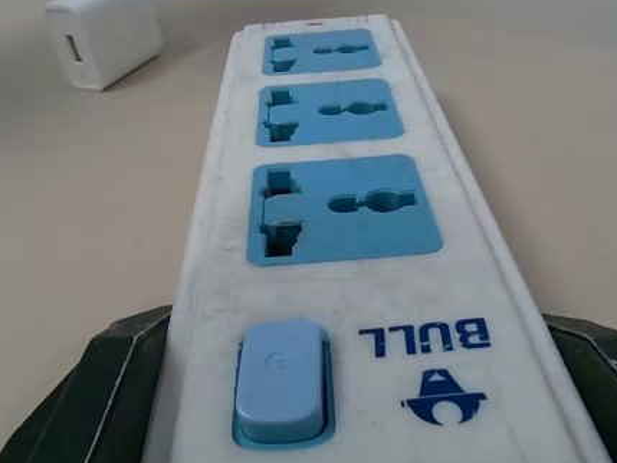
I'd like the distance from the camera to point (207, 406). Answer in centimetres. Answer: Approximately 6.9 cm.
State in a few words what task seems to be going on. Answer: Handling or approaching a power strip
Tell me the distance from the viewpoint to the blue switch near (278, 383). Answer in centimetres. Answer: Approximately 6.7 cm.
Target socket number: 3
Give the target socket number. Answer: 3
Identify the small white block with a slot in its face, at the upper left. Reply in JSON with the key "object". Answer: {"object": "USB charger"}
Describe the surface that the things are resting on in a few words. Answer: A plain beige tabletop
